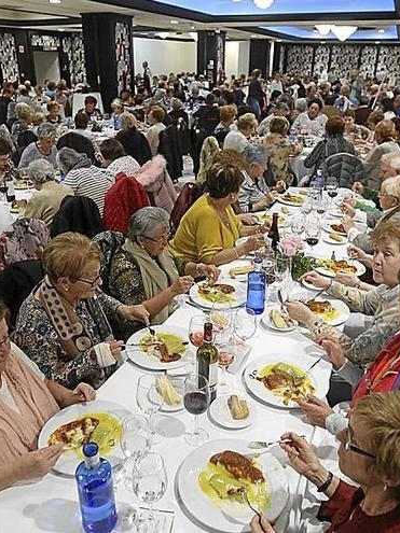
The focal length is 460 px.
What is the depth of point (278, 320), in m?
2.36
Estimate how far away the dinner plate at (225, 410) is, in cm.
172.2
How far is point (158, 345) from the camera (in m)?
2.08
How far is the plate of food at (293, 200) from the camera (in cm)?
472.1
